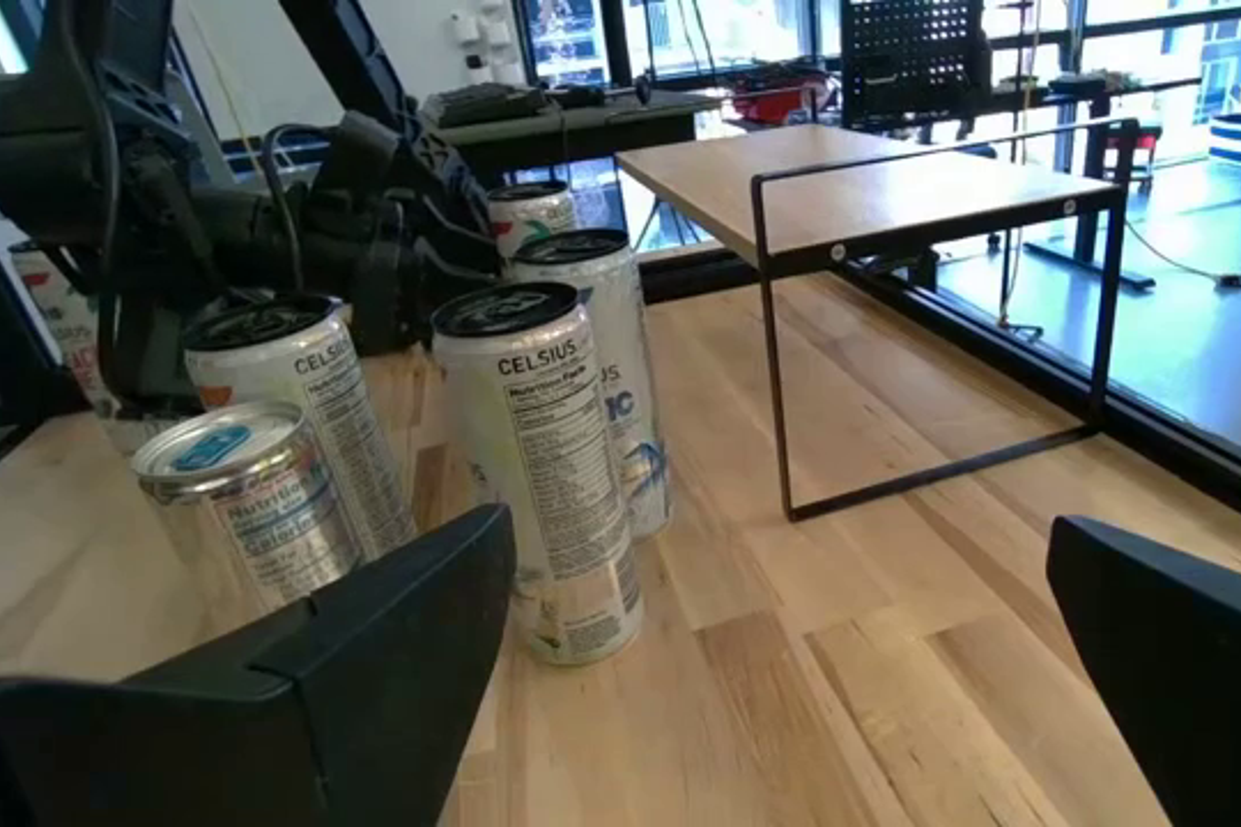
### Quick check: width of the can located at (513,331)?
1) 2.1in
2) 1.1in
1

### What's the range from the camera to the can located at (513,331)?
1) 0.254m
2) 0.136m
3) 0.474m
1

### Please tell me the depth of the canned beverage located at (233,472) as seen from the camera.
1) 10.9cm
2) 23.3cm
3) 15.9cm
2

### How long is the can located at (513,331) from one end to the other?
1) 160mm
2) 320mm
1

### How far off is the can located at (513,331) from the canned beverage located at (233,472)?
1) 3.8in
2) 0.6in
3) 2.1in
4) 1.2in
1

